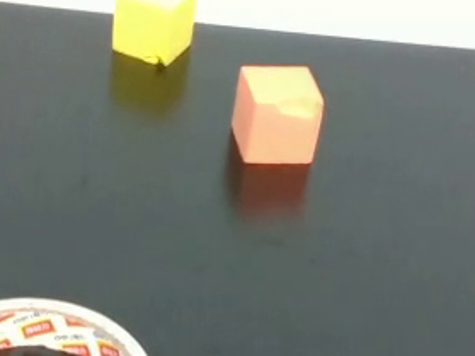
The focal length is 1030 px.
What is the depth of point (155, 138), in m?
0.550
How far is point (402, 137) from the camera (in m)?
0.588
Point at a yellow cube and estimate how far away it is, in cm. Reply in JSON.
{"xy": [155, 21], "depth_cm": 59.4}
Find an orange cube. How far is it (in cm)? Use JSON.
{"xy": [278, 111], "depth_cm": 52.9}
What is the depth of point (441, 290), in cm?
49.0
